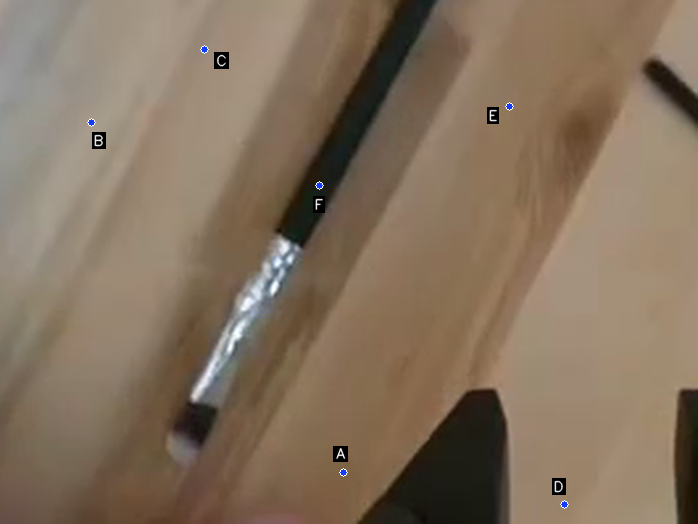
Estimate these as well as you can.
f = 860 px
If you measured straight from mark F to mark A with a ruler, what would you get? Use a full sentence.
The segment joining mark F and mark A has a length of 6.8 cm.
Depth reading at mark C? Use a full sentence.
The z-distance from the camera to mark C is 19.5 cm.
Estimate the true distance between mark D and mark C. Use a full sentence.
Between mark D and mark C, the distance is 14.5 cm.
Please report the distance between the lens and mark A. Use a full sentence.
Mark A sits 20.7 cm from the camera.
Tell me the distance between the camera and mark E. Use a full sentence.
In camera coordinates, mark E has a depth of 21.2 cm.
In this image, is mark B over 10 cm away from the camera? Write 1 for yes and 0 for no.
1
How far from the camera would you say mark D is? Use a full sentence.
The distance between the lens and mark D is 22.2 cm.
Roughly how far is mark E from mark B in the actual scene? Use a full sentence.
The Euclidean distance from mark E to mark B measures 9.5 cm.
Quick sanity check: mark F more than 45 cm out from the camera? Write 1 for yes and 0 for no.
0
